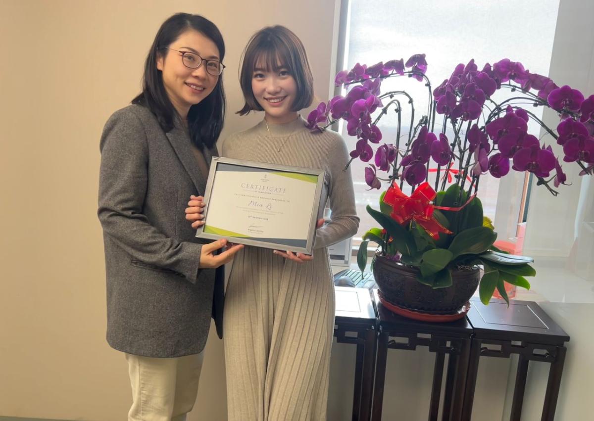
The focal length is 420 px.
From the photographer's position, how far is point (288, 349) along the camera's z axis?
1.15m

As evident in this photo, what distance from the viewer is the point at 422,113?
1.76m

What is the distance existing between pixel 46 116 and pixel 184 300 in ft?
3.20

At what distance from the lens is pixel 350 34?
1738 millimetres

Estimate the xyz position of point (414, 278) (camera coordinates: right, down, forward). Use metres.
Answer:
(0.34, 0.20, 1.22)

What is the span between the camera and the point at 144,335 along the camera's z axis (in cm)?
112

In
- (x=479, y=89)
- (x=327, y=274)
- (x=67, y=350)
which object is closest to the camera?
(x=479, y=89)

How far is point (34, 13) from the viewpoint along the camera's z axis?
152cm

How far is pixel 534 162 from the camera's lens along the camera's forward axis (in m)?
0.97

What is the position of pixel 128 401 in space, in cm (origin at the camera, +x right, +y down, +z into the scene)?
(-73, 82, 183)

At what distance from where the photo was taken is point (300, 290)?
1167mm

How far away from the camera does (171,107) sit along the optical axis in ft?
3.83

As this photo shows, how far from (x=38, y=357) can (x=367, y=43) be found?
1905mm

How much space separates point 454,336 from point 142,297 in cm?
92

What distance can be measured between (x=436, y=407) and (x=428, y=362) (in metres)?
0.20

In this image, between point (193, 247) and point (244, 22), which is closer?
point (193, 247)

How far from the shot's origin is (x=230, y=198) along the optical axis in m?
1.08

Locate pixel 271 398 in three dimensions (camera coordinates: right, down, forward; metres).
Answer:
(-0.07, 0.52, 1.16)

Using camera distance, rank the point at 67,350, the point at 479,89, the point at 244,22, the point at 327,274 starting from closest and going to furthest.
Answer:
the point at 479,89 < the point at 327,274 < the point at 244,22 < the point at 67,350

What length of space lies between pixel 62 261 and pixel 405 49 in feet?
5.34

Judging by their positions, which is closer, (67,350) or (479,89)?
(479,89)

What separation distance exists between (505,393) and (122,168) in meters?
1.69

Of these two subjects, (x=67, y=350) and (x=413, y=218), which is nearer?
(x=413, y=218)
